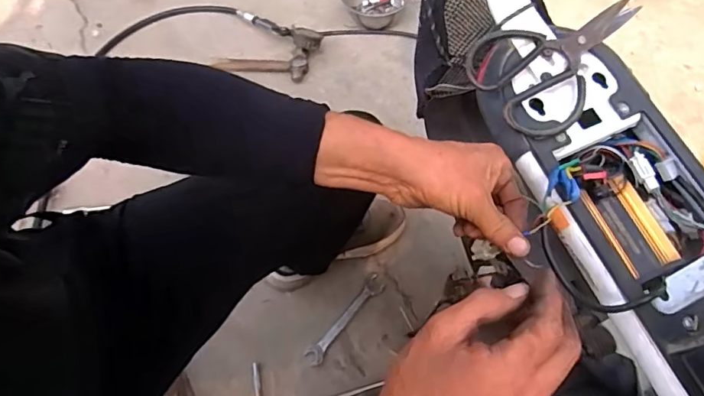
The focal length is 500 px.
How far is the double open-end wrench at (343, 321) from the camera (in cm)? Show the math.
Edges: (382, 275), (309, 363)
Actual size parallel to the image plane ~ 21.6 cm
Size in the image = sqrt((382 - 309)**2 + (363 - 275)**2) = 114 px
Depth = focal length * actual size / size in the image = 500 * 21.6 / 114 = 94.7 cm
